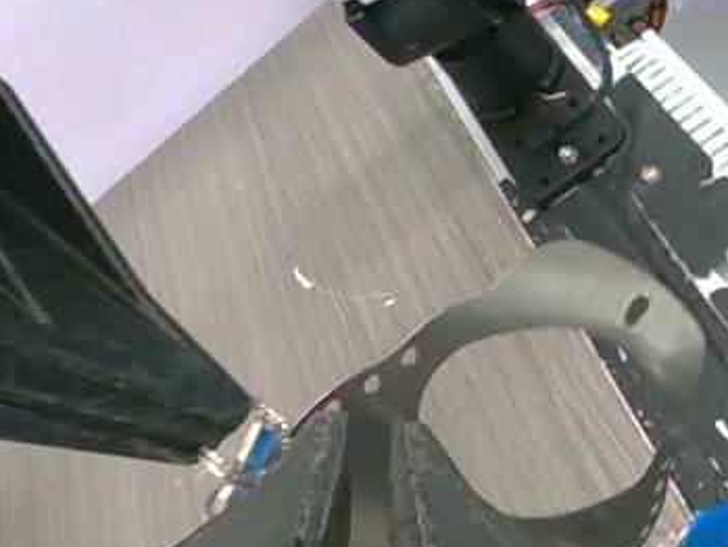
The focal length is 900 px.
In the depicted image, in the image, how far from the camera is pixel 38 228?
16.1 centimetres

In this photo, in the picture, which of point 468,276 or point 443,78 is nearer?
point 468,276

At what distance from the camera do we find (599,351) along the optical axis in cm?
46.7

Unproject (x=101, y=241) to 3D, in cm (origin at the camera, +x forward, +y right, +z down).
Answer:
(16.1, -4.6, -0.6)

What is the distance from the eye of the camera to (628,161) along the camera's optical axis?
20.22 inches

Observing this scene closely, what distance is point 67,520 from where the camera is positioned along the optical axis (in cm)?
66.5

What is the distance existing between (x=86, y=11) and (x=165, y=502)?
436 millimetres

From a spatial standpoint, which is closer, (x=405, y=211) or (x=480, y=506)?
(x=480, y=506)

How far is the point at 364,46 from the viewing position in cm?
74.5

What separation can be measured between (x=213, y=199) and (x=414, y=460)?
2.184 ft

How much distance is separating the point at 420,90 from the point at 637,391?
31.2 centimetres

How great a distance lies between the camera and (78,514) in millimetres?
662

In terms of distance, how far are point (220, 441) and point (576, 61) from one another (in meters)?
0.49

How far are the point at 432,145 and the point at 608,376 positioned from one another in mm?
236

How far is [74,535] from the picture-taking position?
65.3cm

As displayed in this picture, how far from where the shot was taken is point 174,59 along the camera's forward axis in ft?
2.77

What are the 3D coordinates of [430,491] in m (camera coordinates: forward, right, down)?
(0.106, 0.008, 0.026)

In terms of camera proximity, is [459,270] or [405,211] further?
[405,211]

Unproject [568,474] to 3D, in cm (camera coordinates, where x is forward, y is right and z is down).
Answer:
(44.1, 10.2, 10.0)

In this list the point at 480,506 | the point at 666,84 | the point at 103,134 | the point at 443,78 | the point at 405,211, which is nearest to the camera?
the point at 480,506

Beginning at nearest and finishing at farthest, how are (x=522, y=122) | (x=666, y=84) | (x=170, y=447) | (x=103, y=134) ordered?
(x=170, y=447) → (x=666, y=84) → (x=522, y=122) → (x=103, y=134)

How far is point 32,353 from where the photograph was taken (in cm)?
13.3

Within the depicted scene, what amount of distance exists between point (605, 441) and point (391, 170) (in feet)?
0.91
